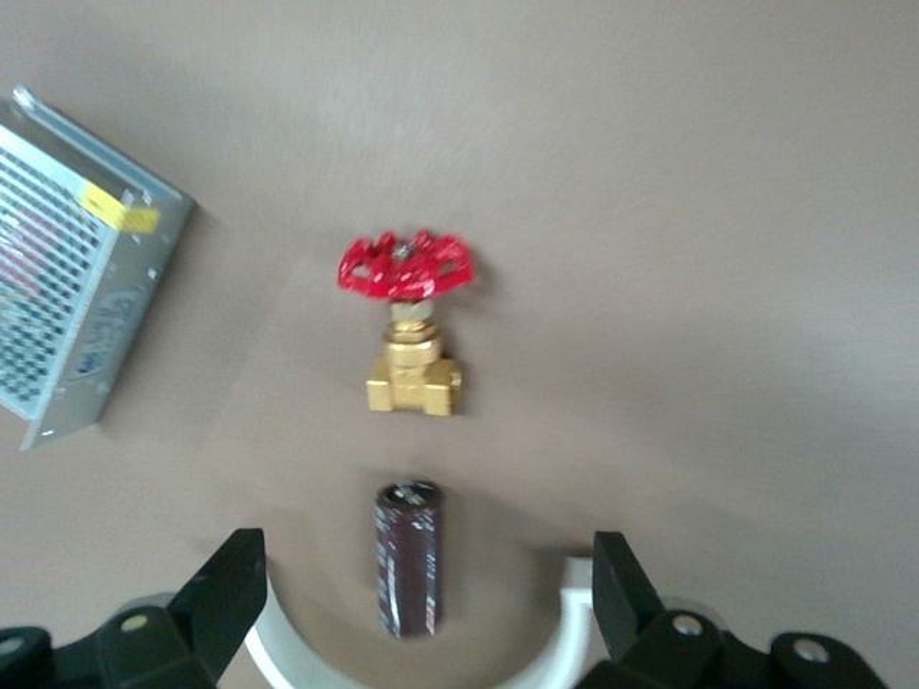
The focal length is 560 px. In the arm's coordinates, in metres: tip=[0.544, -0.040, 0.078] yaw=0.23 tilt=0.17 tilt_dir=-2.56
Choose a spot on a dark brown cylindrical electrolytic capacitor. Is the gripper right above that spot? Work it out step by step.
Dark brown cylindrical electrolytic capacitor: at (409, 508)
Where the gripper would land: (472, 460)
Gap right in the picture ≈ -0.024 m
Gap up in the picture ≈ -0.015 m
Picture right, in the arm's axes = (cos(yaw), sin(yaw)) = (cos(0.23), sin(0.23)) = (0.974, 0.228)
Picture up, in the arm's axes = (-sin(yaw), cos(yaw)) = (-0.228, 0.974)
Move = gap right · picture right + gap up · picture up = -0.024 · (0.974, 0.228) + (-0.015) · (-0.228, 0.974) = (-0.020, -0.020) m
Target = tip + move = (0.544, -0.040) + (-0.020, -0.020) = (0.524, -0.060) m
Length of the move = √((-0.020)² + (-0.020)²) = 0.028 m
Lined up (within 0.02 m)? 0.028 ≥ 0.02, so no
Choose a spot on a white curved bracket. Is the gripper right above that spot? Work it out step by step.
White curved bracket: at (285, 659)
Where the gripper would land: (472, 460)
Gap right in the picture ≈ -0.092 m
Gap up in the picture ≈ -0.101 m
Picture right, in the arm's axes = (cos(yaw), sin(yaw)) = (cos(0.23), sin(0.23)) = (0.974, 0.228)
Picture up, in the arm's axes = (-sin(yaw), cos(yaw)) = (-0.228, 0.974)
Move = gap right · picture right + gap up · picture up = -0.092 · (0.974, 0.228) + (-0.101) · (-0.228, 0.974) = (-0.067, -0.119) m
Target = tip + move = (0.544, -0.040) + (-0.067, -0.119) = (0.477, -0.159) m
Length of the move = √((-0.067)² + (-0.119)²) = 0.137 m
Lined up (within 0.02 m)? 0.137 ≥ 0.02, so no
